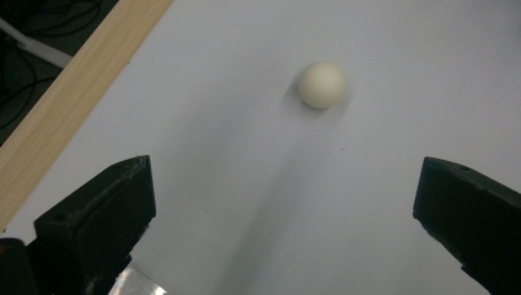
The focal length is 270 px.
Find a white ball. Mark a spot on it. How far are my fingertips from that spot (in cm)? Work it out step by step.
Where the fingertips would meet: pixel (283, 165), depth: about 11.4 cm
White ball: pixel (322, 82), depth: about 22.0 cm
Forward = object depth - fingertip depth = 22.0 - 11.4 = 10.6 cm
Right of the fingertips: about 4.2 cm
Down from the fingertips: about -6.1 cm
Straight-line distance = sqrt(forward^2 + right^2 + down^2) = sqrt(10.6^2 + 4.2^2 + (-6.1)^2) = 12.9 cm
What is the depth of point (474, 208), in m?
0.07
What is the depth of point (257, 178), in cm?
24.3
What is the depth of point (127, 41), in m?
0.34
